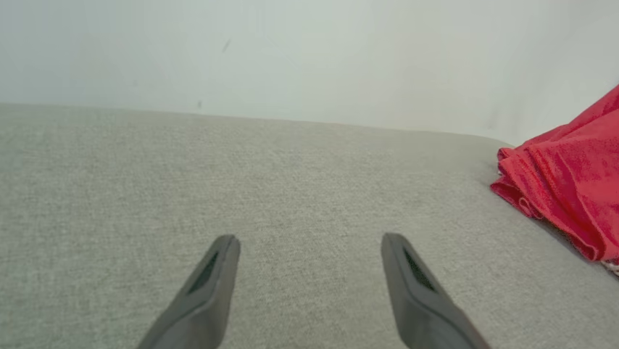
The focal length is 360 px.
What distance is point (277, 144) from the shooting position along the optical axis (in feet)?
0.95

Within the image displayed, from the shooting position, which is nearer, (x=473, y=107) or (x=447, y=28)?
(x=447, y=28)

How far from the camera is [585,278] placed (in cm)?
24.3

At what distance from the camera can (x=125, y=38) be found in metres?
0.46

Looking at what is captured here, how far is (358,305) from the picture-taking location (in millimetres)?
156

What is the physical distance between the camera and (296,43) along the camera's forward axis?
58.0 cm

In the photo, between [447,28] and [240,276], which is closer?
[240,276]

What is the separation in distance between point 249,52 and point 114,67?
192 mm

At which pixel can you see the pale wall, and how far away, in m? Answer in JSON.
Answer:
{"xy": [272, 13], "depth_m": 0.536}

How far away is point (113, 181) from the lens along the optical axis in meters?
0.18

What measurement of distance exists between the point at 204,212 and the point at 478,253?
6.65 inches

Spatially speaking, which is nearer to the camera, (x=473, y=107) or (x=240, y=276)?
(x=240, y=276)

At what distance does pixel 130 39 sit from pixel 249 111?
20.9cm

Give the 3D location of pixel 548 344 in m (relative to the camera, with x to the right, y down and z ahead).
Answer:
(0.119, 0.085, 0.175)

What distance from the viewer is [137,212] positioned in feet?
0.55

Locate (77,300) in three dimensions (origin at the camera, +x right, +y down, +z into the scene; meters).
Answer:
(-0.082, 0.045, 0.120)

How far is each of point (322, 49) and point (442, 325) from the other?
588 mm

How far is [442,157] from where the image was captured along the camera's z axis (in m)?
0.38
